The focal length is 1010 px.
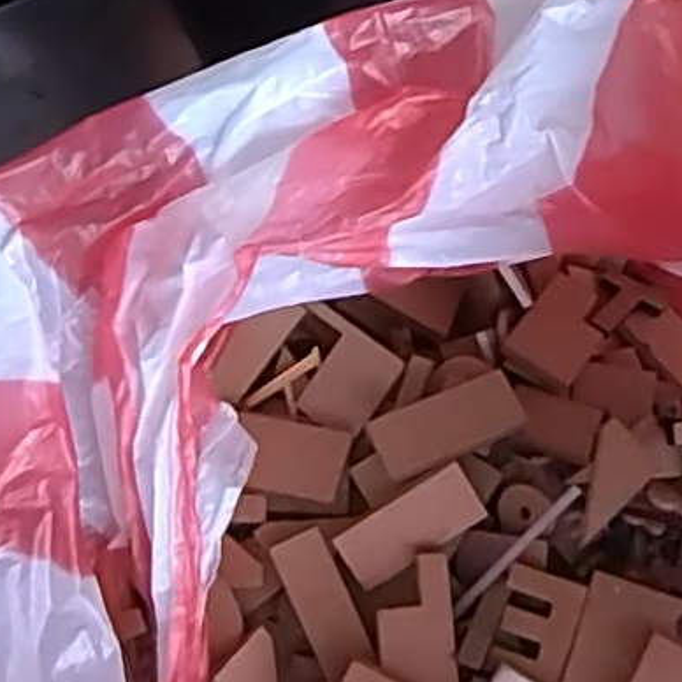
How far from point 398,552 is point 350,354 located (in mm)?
57

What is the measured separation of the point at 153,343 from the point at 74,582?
59mm

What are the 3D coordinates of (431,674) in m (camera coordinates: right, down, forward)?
(0.023, 0.086, 0.261)

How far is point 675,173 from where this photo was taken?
25.1 centimetres

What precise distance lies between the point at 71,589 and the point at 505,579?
111 millimetres

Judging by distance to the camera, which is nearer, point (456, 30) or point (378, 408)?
point (456, 30)

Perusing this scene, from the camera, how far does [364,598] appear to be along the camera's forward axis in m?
0.269

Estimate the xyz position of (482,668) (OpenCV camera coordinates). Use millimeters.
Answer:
(37, 85, 263)

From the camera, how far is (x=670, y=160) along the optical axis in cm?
25.1

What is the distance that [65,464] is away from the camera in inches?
9.35

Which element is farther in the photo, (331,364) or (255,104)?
(331,364)

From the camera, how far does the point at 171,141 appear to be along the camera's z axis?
24.3cm

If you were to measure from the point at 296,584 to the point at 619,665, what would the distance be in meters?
0.086

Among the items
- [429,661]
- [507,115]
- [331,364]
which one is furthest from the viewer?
[331,364]

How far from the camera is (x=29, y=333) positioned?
23.8cm

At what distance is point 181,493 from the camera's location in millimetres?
236

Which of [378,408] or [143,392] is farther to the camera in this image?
[378,408]

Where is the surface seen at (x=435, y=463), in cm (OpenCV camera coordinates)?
(2.5, 3.3, 26.9)

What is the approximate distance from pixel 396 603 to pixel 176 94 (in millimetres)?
142

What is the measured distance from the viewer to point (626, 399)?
0.920ft

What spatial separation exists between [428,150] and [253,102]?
0.141 feet

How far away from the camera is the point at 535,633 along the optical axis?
264mm

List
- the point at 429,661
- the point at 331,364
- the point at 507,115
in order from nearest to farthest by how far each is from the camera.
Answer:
the point at 507,115 → the point at 429,661 → the point at 331,364
